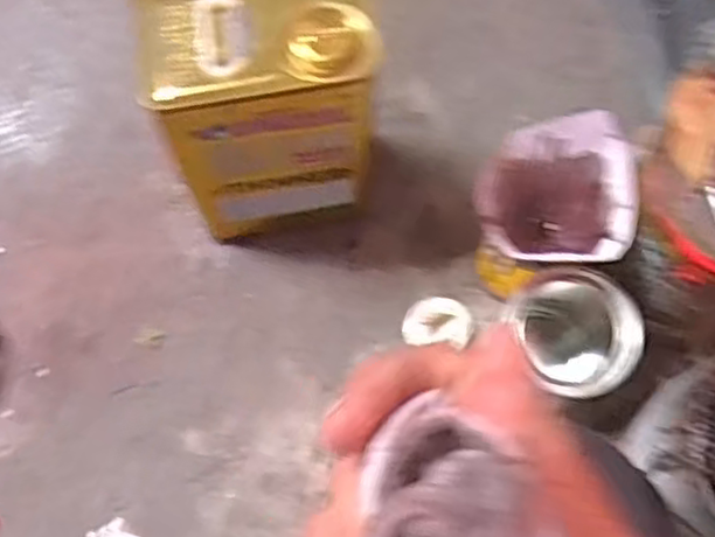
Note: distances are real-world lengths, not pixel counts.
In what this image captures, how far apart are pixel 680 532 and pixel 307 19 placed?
0.45 meters

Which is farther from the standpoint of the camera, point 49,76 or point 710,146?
point 49,76

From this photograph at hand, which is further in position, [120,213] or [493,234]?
[120,213]

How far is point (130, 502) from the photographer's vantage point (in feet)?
2.38

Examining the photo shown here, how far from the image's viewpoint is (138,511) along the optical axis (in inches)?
28.34

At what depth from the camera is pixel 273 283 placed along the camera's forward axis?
2.553 ft

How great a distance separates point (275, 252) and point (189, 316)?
0.10 metres

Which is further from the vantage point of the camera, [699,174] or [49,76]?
[49,76]

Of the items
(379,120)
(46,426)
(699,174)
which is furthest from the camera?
(379,120)

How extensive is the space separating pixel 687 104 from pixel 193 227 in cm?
44.1

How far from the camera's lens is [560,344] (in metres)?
0.75

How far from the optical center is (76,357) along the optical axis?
754mm

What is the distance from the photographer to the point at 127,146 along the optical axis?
801 mm

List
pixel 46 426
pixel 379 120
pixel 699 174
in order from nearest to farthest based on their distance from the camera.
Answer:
pixel 699 174 → pixel 46 426 → pixel 379 120

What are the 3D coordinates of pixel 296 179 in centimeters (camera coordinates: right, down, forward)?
(-5.1, -7.2, 68.0)

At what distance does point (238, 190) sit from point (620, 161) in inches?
11.92

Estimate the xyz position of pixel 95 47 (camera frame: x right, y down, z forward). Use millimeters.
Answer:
(-262, -218, 825)

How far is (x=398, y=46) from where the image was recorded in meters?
0.83

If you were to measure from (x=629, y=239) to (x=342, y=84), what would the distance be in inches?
9.41

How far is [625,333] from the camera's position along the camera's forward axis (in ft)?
2.07

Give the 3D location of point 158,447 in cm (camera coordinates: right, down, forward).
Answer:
(-18.8, 16.9, 74.0)

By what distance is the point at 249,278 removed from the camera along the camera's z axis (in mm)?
779

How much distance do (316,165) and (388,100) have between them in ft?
0.59
